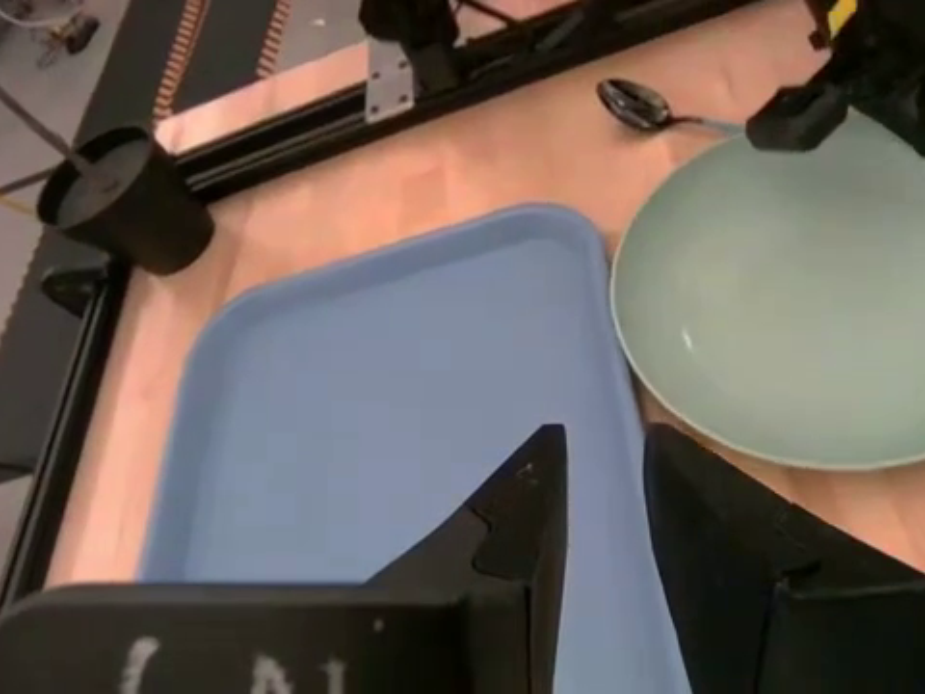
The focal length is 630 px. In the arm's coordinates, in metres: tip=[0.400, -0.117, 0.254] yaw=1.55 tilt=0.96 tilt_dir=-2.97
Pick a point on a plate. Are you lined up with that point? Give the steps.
Plate: at (845, 288)
Going straight down, the gripper lands at: (708, 660)
Gap right in the picture: about 0.113 m
Gap up in the picture: about 0.204 m
Picture right, in the arm's axes = (cos(yaw), sin(yaw)) = (cos(1.55), sin(1.55)) = (0.021, 1.000)
Picture up, in the arm's axes = (-sin(yaw), cos(yaw)) = (-1.000, 0.021)
Move = gap right * picture right + gap up * picture up = 0.113 * (0.021, 1.000) + 0.204 * (-1.000, 0.021) = (-0.202, 0.117) m
Target = tip + move = (0.400, -0.117) + (-0.202, 0.117) = (0.198, 0.000) m
Length of the move = sqrt((-0.202)^2 + 0.117^2) = 0.233 m
Lined up (within 0.02 m)? 0.233 >= 0.02, so no
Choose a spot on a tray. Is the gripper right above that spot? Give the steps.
Tray: at (378, 373)
Going straight down, the gripper lands at: (708, 660)
Gap right in the picture: about -0.211 m
Gap up in the picture: about 0.201 m
Picture right, in the arm's axes = (cos(yaw), sin(yaw)) = (cos(1.55), sin(1.55)) = (0.021, 1.000)
Picture up, in the arm's axes = (-sin(yaw), cos(yaw)) = (-1.000, 0.021)
Move = gap right * picture right + gap up * picture up = -0.211 * (0.021, 1.000) + 0.201 * (-1.000, 0.021) = (-0.205, -0.207) m
Target = tip + move = (0.400, -0.117) + (-0.205, -0.207) = (0.195, -0.324) m
Length of the move = sqrt((-0.205)^2 + (-0.207)^2) = 0.291 m
Lined up (within 0.02 m)? 0.291 >= 0.02, so no
